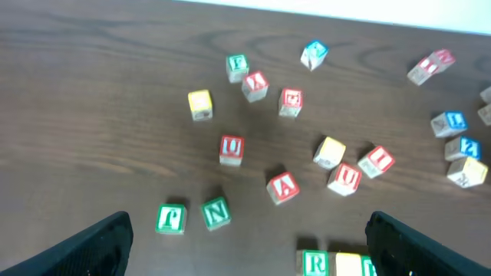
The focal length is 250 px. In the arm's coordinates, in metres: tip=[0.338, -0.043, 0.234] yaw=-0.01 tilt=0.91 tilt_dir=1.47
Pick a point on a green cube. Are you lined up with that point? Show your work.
Green cube: at (215, 211)
Going straight down, the gripper lands at: (224, 248)
Offset right in the image ≈ -0.013 m
Offset up in the image ≈ 0.040 m
Image right, in the arm's axes = (cos(yaw), sin(yaw)) = (cos(-0.01), sin(-0.01)) = (1.000, -0.010)
Image up, in the arm's axes = (-sin(yaw), cos(yaw)) = (0.010, 1.000)
Move = offset right · image right + offset up · image up = -0.013 · (1.000, -0.010) + 0.040 · (0.010, 1.000) = (-0.013, 0.040) m
New position = tip + move = (0.338, -0.043) + (-0.013, 0.040) = (0.325, -0.003) m
Distance to move = √((-0.013)² + 0.040²) = 0.042 m
Lined up (within 0.02 m)? 0.042 ≥ 0.02, so no
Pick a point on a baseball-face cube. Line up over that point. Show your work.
Baseball-face cube: at (377, 161)
Going straight down, the gripper lands at: (224, 248)
Offset right in the image ≈ 0.206 m
Offset up in the image ≈ 0.111 m
Image right, in the arm's axes = (cos(yaw), sin(yaw)) = (cos(-0.01), sin(-0.01)) = (1.000, -0.010)
Image up, in the arm's axes = (-sin(yaw), cos(yaw)) = (0.010, 1.000)
Move = offset right · image right + offset up · image up = 0.206 · (1.000, -0.010) + 0.111 · (0.010, 1.000) = (0.207, 0.109) m
New position = tip + move = (0.338, -0.043) + (0.207, 0.109) = (0.545, 0.066) m
Distance to move = √(0.207² + 0.109²) = 0.234 m
Lined up before moving (within 0.02 m)? 0.234 ≥ 0.02, so no
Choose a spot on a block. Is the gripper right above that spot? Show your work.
Block: at (468, 171)
Going straight down, the gripper lands at: (224, 248)
Offset right in the image ≈ 0.340 m
Offset up in the image ≈ 0.100 m
Image right, in the arm's axes = (cos(yaw), sin(yaw)) = (cos(-0.01), sin(-0.01)) = (1.000, -0.010)
Image up, in the arm's axes = (-sin(yaw), cos(yaw)) = (0.010, 1.000)
Move = offset right · image right + offset up · image up = 0.340 · (1.000, -0.010) + 0.100 · (0.010, 1.000) = (0.341, 0.097) m
New position = tip + move = (0.338, -0.043) + (0.341, 0.097) = (0.679, 0.054) m
Distance to move = √(0.341² + 0.097²) = 0.355 m
Lined up (within 0.02 m)? 0.355 ≥ 0.02, so no
